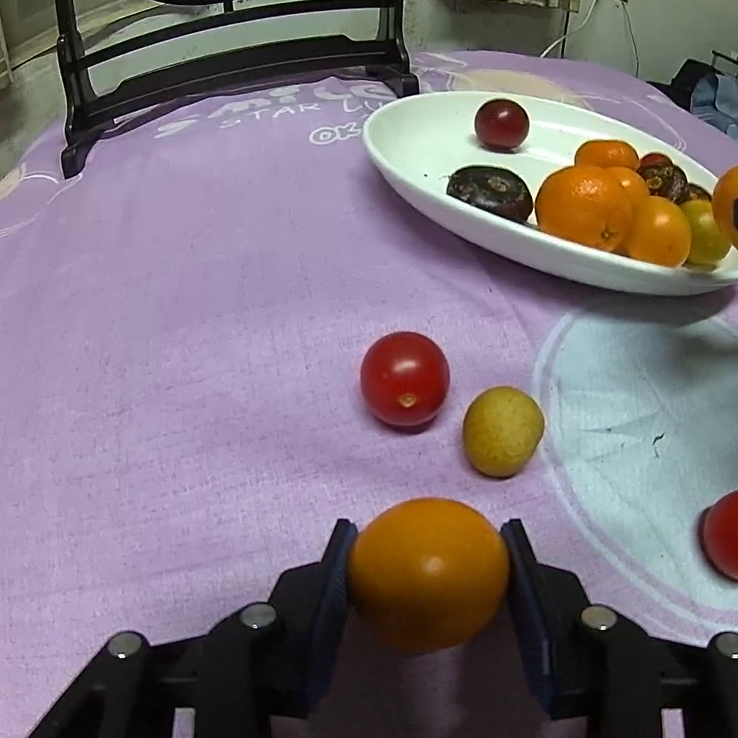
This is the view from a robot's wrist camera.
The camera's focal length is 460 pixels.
Considering only the image's vertical axis, the way the yellow-green fruit at (503, 422) lies from the dark fruit at (503, 123) is down.
toward the dark fruit at (503, 123), the camera-relative depth direction for the yellow-green fruit at (503, 422): farther
The answer for where the white plate at (416, 139) is vertically in the image relative to the yellow-green fruit at (503, 422) is up.
In terms of distance from the viewer, the yellow-green fruit at (503, 422) is, compared with the white plate at (416, 139), closer.
